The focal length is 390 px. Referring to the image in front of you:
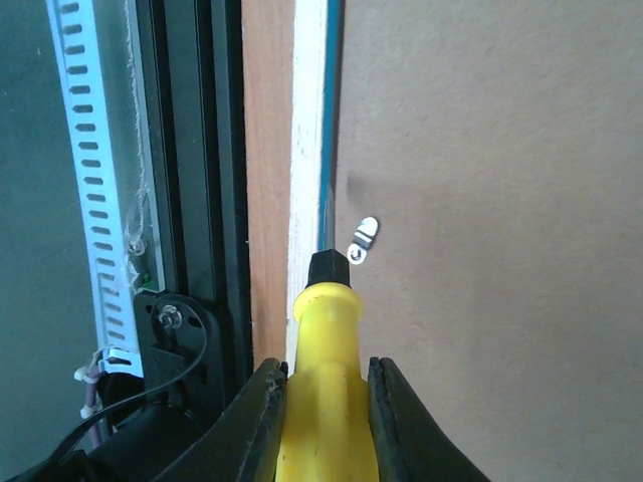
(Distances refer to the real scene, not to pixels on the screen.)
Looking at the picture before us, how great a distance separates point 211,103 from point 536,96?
14.8 centimetres

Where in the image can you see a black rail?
[191,201]

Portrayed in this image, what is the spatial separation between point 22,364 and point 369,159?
0.372 metres

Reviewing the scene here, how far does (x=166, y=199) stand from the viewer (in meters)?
0.226

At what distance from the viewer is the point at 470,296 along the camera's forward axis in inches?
6.70

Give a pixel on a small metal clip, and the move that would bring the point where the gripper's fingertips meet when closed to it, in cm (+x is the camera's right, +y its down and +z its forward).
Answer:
[363, 241], offset (1.8, -3.1, 8.9)

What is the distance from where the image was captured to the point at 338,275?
0.114m

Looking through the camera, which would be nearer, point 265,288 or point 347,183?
point 347,183

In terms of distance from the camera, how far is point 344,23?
0.165 meters

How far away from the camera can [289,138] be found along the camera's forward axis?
18.7cm

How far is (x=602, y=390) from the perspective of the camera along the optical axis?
0.513ft

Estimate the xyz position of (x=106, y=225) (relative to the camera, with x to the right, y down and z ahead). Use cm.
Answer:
(-13.9, -0.9, 25.3)

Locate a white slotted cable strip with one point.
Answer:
(85, 201)

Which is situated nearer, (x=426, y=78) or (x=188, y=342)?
(x=426, y=78)

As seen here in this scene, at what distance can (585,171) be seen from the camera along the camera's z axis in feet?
0.462

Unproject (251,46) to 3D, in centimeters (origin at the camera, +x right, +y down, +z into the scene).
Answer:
(-3.3, -9.1, 18.4)

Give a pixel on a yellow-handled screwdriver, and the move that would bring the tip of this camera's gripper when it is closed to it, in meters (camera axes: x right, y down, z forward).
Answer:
(324, 402), offset (-0.001, 0.002, -0.013)

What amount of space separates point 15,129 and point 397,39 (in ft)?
0.874

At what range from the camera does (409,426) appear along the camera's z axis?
6.3 cm

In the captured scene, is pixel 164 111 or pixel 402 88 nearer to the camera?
pixel 402 88
